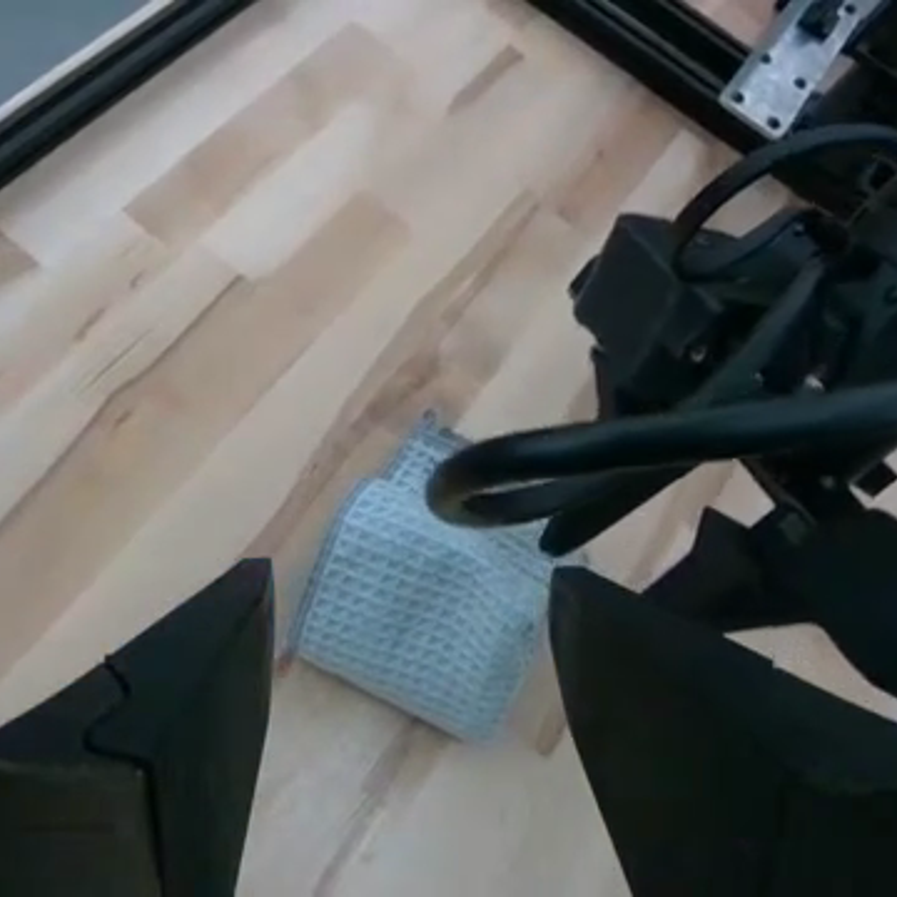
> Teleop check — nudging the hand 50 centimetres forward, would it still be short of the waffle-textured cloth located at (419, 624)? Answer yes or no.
no
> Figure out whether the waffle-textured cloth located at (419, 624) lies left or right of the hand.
right
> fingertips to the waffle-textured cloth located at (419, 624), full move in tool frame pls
right by 2.2 centimetres, down by 12.7 centimetres and forward by 19.9 centimetres
